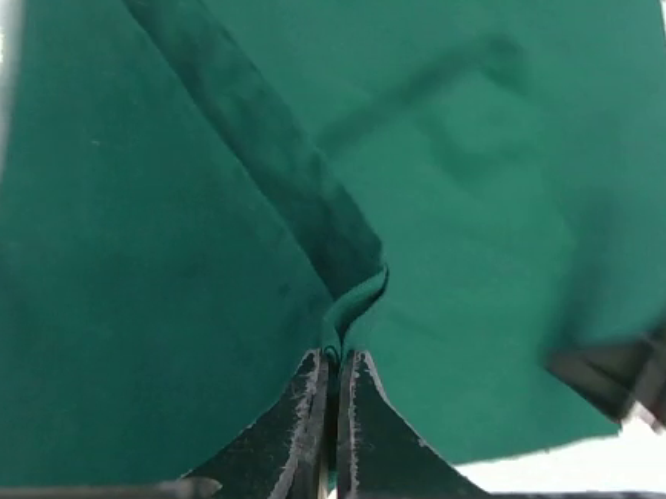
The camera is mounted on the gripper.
In this photo, does pixel <507, 217> lie less than 71 cm from the point the shot was taken from? Yes or no?
Answer: yes
Pixel <152, 57> — depth? A rough figure will do.
Answer: around 23 cm
For this image, determine the depth of pixel <273, 266>. A rough figure will do.
Answer: around 23 cm
What's the distance to pixel <534, 80> from the camera position? A rough figure will do.
Answer: around 39 cm
